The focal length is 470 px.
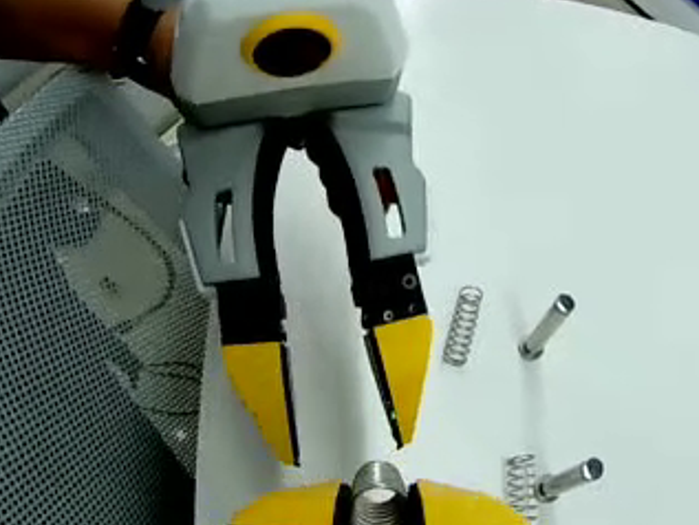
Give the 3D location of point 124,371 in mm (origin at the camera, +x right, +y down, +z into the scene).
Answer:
(-138, 66, 255)

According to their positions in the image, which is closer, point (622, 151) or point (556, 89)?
point (622, 151)

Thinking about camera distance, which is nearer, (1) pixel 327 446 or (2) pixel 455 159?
(1) pixel 327 446

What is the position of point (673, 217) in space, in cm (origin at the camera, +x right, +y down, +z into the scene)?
(29.6, -4.2, 35.1)

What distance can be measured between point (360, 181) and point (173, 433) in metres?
0.217

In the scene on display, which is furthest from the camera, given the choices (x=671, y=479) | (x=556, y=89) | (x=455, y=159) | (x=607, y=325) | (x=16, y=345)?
(x=556, y=89)

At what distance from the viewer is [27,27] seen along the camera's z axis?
8.18 inches

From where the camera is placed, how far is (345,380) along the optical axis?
0.267 m

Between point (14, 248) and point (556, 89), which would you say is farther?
point (556, 89)

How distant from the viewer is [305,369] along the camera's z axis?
0.272 meters

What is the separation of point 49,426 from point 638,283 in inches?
15.73

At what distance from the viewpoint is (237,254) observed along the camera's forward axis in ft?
0.512

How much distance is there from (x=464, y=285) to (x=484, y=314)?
0.024 metres

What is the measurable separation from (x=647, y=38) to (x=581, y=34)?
0.536 feet

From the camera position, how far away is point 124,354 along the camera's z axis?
0.259 metres

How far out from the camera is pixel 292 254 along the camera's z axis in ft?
1.056

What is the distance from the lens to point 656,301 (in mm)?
298

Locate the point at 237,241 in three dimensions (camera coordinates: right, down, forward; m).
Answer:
(-0.039, -0.007, 0.157)

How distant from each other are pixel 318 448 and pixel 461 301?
5.03 inches

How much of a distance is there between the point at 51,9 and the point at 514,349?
355 millimetres

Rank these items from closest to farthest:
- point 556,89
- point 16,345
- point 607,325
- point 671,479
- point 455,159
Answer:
1. point 16,345
2. point 671,479
3. point 607,325
4. point 455,159
5. point 556,89

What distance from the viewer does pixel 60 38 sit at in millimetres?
215

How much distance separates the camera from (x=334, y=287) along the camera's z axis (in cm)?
30.6
